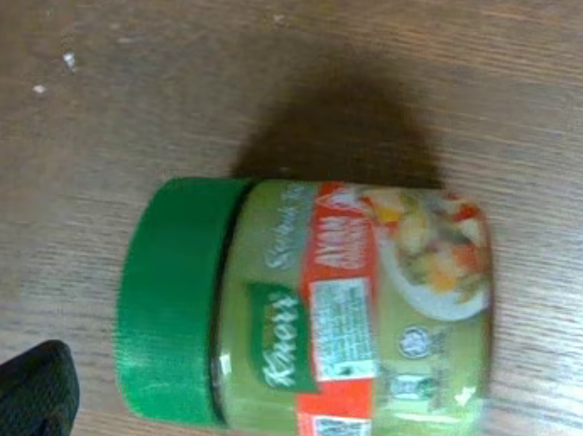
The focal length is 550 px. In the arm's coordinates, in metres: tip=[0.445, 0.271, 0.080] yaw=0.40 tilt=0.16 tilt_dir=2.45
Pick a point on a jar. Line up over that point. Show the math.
Jar: at (305, 325)
Going straight down, the gripper lands at: (349, 291)
Gap right in the picture: about -0.010 m
Gap up in the picture: about -0.008 m
Picture right, in the arm's axes = (cos(yaw), sin(yaw)) = (cos(0.40), sin(0.40)) = (0.921, 0.389)
Picture up, in the arm's axes = (-sin(yaw), cos(yaw)) = (-0.389, 0.921)
Move = gap right * picture right + gap up * picture up = -0.010 * (0.921, 0.389) + (-0.008) * (-0.389, 0.921) = (-0.006, -0.011) m
Goal = tip + move = (0.445, 0.271) + (-0.006, -0.011) = (0.439, 0.260) m
Distance to move = sqrt((-0.006)^2 + (-0.011)^2) = 0.013 m
Lined up already (within 0.02 m)? 0.013 < 0.02, so yes
